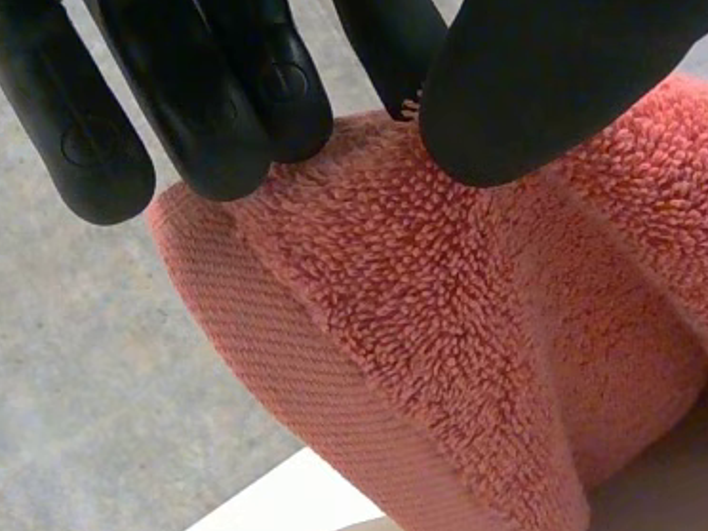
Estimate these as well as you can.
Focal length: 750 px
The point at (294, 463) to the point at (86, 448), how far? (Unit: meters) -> 0.179
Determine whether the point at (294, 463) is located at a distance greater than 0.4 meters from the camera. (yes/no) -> yes
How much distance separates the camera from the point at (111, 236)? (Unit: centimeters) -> 63.4
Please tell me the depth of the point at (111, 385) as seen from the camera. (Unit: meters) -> 0.644
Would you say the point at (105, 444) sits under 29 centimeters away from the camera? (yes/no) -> no
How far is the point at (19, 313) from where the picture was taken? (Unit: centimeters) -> 62.5
